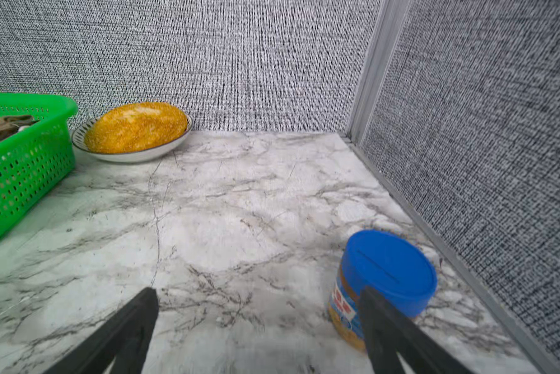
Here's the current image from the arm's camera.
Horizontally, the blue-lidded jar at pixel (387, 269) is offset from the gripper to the right.
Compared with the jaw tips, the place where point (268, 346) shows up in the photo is lower.
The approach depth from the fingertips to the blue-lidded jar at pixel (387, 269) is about 5 centimetres.
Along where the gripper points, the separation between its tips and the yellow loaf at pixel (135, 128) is 28 centimetres.
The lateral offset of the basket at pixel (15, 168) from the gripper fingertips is 28 centimetres left.
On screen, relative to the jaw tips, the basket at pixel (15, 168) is higher.
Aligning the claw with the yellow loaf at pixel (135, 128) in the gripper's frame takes 21 centimetres left and 1 centimetre up.
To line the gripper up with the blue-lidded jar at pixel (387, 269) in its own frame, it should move 9 centimetres right and 3 centimetres down.
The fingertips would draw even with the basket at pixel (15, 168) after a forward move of 16 centimetres.
